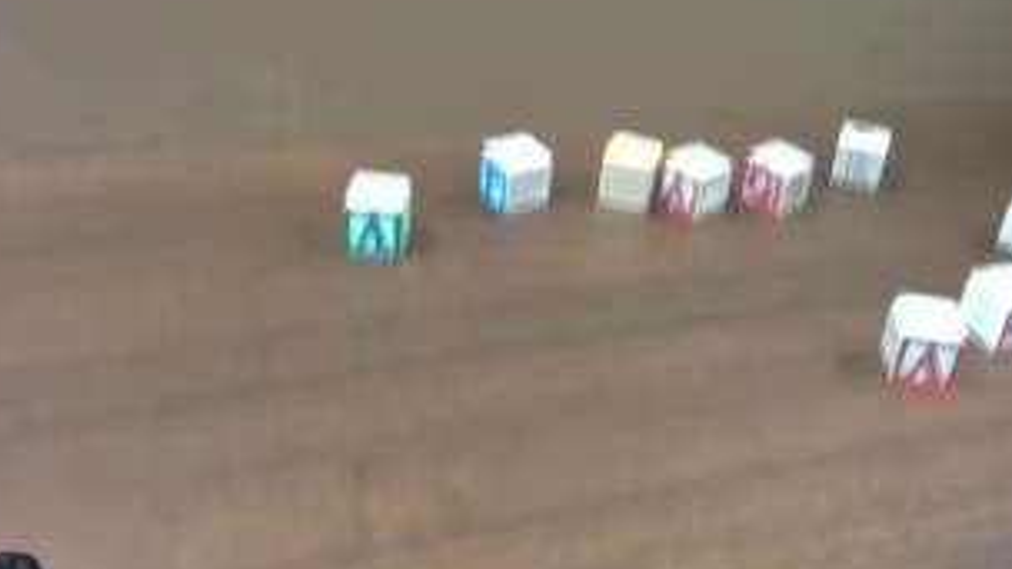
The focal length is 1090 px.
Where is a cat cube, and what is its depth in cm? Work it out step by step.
Pixel: (923, 331)
Edge pixels: (914, 392), (930, 297)
Apparent size = √((930 − 914)² + (392 − 297)²) = 96 px
Actual size ≈ 4.4 cm
Depth = focal length × actual size ÷ apparent size = 1090 × 4.4 ÷ 96 = 50.0 cm
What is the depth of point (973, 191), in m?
0.677
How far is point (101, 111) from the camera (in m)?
0.579
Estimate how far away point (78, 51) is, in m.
0.560
